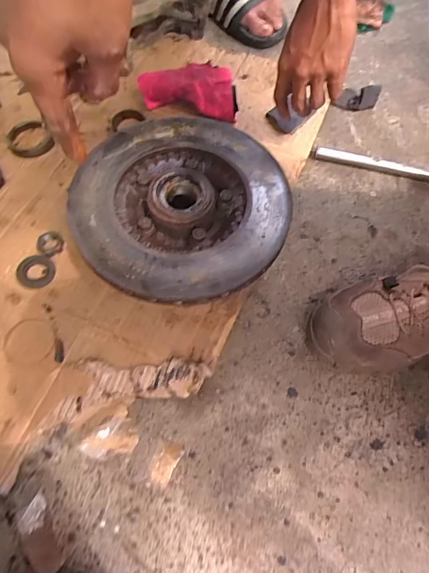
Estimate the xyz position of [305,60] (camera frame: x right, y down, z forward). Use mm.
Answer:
(105, -261, 484)

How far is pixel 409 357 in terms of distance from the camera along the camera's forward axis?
44.2cm

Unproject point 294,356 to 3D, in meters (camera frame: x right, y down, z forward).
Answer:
(0.092, 0.080, 0.484)

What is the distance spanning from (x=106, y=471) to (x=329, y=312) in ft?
0.94

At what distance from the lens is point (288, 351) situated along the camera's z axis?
486 mm

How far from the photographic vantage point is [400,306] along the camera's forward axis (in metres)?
0.44

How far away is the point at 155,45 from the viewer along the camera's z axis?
2.360 ft

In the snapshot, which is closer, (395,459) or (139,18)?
(395,459)

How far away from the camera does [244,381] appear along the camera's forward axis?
1.539 ft

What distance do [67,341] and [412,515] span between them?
402 mm

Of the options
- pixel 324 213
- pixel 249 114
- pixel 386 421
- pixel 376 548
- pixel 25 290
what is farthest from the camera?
pixel 249 114

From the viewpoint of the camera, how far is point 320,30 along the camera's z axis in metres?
0.46

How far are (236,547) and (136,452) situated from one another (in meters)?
0.13

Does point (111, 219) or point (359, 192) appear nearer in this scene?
point (111, 219)

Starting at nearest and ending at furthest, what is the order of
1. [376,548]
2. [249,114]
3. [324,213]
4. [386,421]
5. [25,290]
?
1. [376,548]
2. [386,421]
3. [25,290]
4. [324,213]
5. [249,114]

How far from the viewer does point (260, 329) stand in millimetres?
499

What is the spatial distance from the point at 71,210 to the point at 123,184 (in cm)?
7.0

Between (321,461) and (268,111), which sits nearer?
(321,461)

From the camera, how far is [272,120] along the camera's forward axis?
629 mm

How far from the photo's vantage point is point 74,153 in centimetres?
32.8

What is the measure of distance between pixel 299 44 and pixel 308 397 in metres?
0.40

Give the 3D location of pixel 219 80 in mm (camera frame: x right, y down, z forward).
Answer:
(7, -294, 597)

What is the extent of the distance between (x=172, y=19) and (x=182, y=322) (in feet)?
1.82
